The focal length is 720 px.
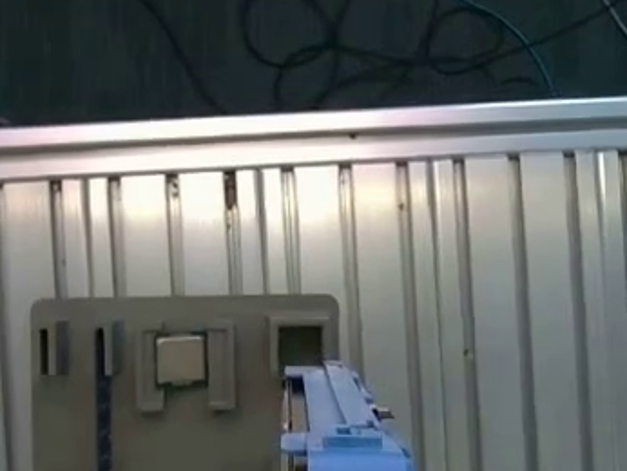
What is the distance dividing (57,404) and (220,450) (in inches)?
4.47

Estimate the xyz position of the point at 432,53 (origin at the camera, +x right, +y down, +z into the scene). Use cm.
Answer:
(22.3, -34.2, 137.5)

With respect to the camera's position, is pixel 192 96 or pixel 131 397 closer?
pixel 131 397

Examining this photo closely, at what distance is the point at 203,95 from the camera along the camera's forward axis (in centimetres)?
133.9

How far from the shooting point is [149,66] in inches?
52.60

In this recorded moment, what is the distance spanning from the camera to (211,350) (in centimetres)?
47.3

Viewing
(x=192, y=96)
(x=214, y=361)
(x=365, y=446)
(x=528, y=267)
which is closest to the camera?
(x=365, y=446)

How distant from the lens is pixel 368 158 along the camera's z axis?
1.656 feet

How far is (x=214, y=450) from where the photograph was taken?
1.563ft

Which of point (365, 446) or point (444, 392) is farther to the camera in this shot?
point (444, 392)

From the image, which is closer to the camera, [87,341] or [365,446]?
[365,446]

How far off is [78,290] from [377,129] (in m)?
0.235

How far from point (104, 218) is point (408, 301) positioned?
0.716ft

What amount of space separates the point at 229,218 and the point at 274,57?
0.913m

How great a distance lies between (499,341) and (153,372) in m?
0.238

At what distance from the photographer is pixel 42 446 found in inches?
18.49

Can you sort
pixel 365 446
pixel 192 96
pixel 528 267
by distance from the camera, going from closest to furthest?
pixel 365 446 → pixel 528 267 → pixel 192 96

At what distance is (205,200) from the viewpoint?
0.496 metres

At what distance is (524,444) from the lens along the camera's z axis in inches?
19.66

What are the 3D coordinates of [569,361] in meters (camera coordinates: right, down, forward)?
(0.180, 0.089, 0.504)

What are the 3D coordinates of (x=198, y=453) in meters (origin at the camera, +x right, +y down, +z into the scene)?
(-0.078, 0.147, 0.476)

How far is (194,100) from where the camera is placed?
1.337m

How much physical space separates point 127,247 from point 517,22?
3.663 ft
